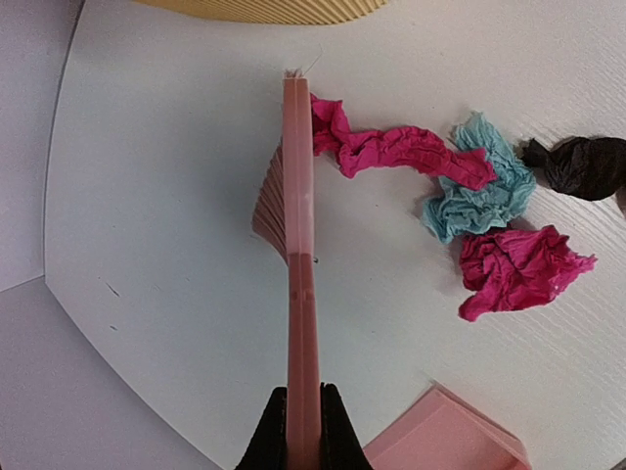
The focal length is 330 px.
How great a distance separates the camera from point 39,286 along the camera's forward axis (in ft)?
1.483

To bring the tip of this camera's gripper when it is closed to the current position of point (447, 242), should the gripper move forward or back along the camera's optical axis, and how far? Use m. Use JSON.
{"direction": "forward", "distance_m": 0.074}

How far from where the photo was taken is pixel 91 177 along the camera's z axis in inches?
12.14

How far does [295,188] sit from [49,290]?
57.1 cm

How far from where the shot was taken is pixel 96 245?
332 millimetres

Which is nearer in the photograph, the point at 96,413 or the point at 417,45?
the point at 417,45

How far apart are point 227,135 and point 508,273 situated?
0.644ft

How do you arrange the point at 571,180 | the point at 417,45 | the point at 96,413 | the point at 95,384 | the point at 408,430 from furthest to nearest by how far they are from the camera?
the point at 95,384, the point at 96,413, the point at 408,430, the point at 417,45, the point at 571,180

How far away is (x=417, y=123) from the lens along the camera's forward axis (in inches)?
6.73

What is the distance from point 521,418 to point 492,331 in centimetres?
8.5

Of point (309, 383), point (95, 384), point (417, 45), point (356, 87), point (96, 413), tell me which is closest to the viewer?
point (309, 383)

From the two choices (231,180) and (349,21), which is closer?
(349,21)

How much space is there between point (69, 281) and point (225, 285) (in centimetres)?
30.6

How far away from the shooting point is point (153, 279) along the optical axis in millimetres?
297

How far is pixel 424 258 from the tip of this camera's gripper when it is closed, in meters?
0.124

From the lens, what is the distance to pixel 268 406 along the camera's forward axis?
0.079m

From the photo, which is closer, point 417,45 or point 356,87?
point 417,45

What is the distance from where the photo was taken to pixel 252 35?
0.197 metres

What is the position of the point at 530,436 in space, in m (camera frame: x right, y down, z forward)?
(0.173, 0.157, 0.179)

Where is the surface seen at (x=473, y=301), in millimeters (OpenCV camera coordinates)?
(89, 38, 157)

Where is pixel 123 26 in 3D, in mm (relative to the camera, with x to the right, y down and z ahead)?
(-171, -192, 244)

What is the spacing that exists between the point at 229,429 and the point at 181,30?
15.21 inches

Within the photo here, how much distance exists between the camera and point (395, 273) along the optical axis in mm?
198

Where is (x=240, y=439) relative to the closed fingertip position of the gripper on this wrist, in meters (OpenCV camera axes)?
(-0.069, 0.176, 0.218)

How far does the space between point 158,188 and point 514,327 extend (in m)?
0.286

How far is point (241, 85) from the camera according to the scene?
8.24 inches

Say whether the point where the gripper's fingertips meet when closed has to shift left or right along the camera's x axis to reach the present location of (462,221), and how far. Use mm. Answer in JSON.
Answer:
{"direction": "right", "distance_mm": 82}
